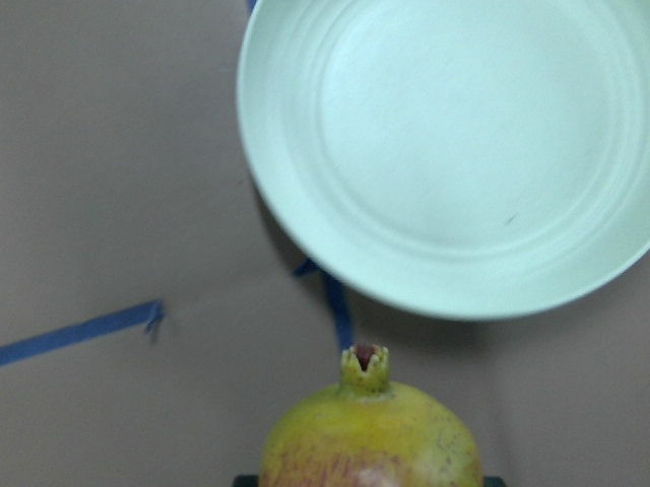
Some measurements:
Operator: Give the depth of the spot at pixel (250, 29) relative to the camera. Give it in inches. Round it. Write numbers in words.
Robot: nine inches
Operator: Find the depth of the spot at pixel (413, 158). Give it in inches. Round it. Write numbers in words.
Robot: ten inches
Operator: What distance is there between the spot at pixel (250, 29) and the spot at pixel (4, 165) in inches? Round it. Write numbers in words.
Robot: six inches
Operator: For this image, determine the depth of the spot at pixel (307, 279). Give it in inches. Round it. Write numbers in words.
Robot: ten inches
Operator: Please estimate how far the spot at pixel (413, 158) lies from the spot at pixel (209, 296). Give it in inches. Round it. Write numbers in words.
Robot: five inches
Operator: camera to the spot at pixel (323, 328) distance pls
Give it in inches. Round it. Write numbers in words.
Robot: ten inches
